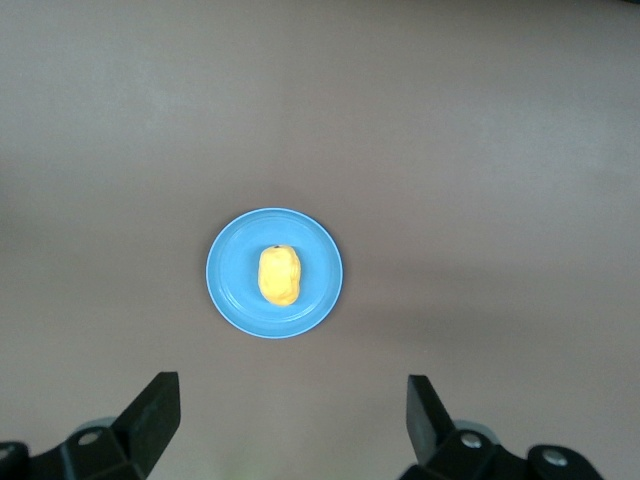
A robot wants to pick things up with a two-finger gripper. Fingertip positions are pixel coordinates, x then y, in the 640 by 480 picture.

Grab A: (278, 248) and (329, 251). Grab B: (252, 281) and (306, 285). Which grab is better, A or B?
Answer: B

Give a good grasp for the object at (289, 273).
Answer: [[253, 273], [306, 275]]

